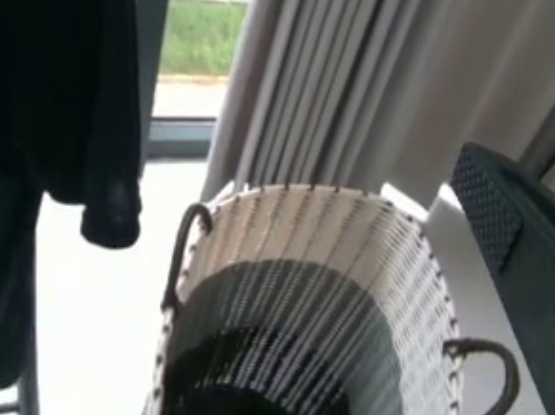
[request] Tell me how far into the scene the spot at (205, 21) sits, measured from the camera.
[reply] Roughly 1346 millimetres.
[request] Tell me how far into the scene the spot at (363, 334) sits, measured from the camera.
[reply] Roughly 962 millimetres.
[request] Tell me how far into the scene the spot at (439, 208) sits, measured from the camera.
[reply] Roughly 1681 millimetres.
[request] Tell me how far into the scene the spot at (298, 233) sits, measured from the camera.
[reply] Roughly 902 millimetres.
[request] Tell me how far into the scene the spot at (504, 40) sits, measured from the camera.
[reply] Roughly 1330 millimetres.
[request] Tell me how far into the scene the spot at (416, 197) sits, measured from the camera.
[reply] Roughly 1594 millimetres.
